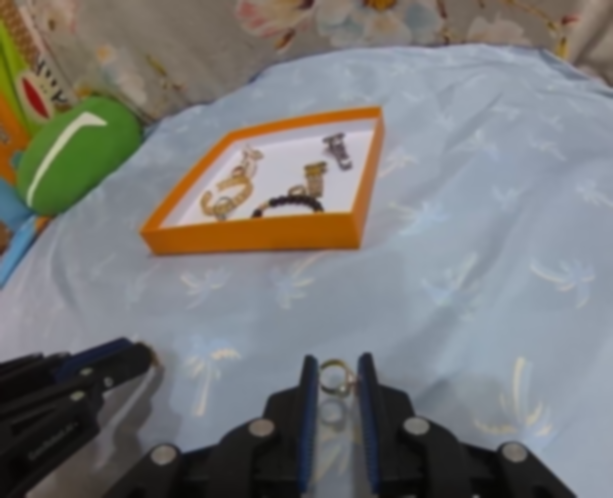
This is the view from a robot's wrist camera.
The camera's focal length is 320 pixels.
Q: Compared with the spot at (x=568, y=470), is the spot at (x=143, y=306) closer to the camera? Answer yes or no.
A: no
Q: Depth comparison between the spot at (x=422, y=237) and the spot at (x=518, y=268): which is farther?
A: the spot at (x=422, y=237)
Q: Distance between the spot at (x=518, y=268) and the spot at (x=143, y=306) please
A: 11.2 inches
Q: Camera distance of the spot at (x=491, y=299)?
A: 6.2 inches
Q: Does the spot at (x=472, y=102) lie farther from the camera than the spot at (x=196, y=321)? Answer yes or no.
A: yes
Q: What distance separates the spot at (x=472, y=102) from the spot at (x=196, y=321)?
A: 15.4 inches
